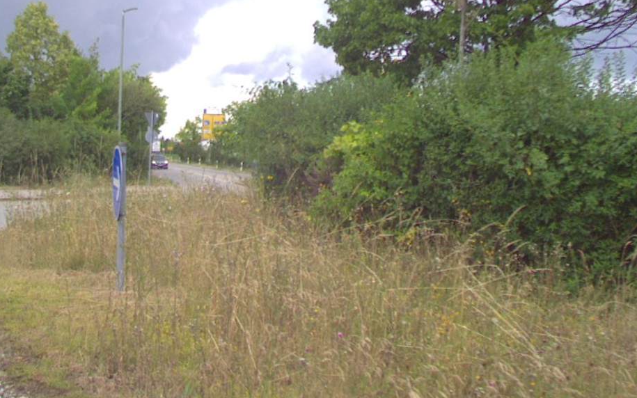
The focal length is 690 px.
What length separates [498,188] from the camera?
5994mm

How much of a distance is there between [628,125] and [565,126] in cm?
44

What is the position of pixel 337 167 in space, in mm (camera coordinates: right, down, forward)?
(181, -328, 7310)

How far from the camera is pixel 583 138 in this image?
525 cm

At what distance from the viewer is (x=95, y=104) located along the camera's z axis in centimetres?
3117

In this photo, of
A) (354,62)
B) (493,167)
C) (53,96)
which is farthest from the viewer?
(53,96)

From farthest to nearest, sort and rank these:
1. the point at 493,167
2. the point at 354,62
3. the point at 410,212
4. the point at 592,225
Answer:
the point at 354,62, the point at 410,212, the point at 493,167, the point at 592,225

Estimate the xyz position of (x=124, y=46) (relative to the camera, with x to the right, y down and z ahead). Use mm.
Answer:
(-9189, -6992, 31533)

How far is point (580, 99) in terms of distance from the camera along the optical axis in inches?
203

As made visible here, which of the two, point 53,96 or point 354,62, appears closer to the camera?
point 354,62

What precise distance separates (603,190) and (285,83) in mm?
5022

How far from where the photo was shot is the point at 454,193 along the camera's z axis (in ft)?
19.4

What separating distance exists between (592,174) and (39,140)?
23421 mm

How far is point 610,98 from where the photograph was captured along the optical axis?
5252 millimetres

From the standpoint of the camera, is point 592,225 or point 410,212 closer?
point 592,225

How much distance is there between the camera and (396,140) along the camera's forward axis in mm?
6419

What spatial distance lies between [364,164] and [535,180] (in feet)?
4.68

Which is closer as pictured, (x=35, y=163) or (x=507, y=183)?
(x=507, y=183)

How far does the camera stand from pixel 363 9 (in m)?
14.0

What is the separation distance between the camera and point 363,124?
8.48 metres

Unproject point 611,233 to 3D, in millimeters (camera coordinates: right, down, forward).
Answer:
(2024, 210, 5360)

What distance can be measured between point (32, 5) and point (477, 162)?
33785 millimetres

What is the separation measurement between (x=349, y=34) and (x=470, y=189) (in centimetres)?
966
